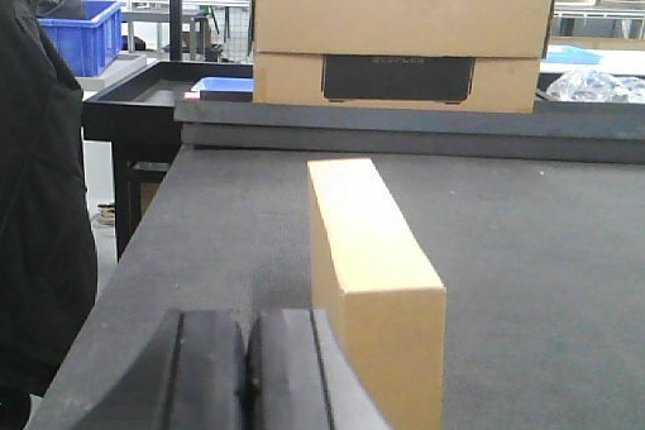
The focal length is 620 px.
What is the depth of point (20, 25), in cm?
95.4
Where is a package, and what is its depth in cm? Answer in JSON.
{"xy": [373, 275], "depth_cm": 33.8}
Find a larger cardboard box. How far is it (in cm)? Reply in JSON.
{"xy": [401, 37], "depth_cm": 100.4}
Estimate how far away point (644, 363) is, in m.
0.511
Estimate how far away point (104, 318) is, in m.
0.575
